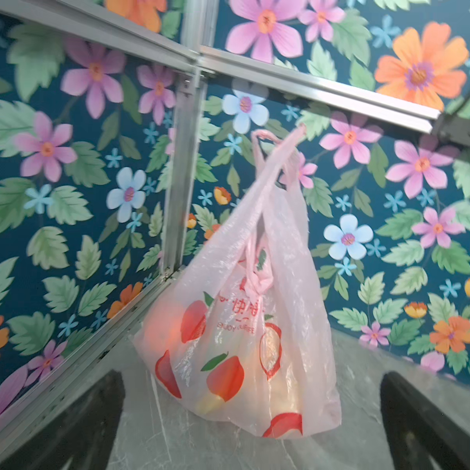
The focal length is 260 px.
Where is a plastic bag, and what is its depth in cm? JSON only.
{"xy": [233, 340], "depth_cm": 32.9}
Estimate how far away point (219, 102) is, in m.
0.487
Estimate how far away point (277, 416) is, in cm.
32.3
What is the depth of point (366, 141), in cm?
44.3
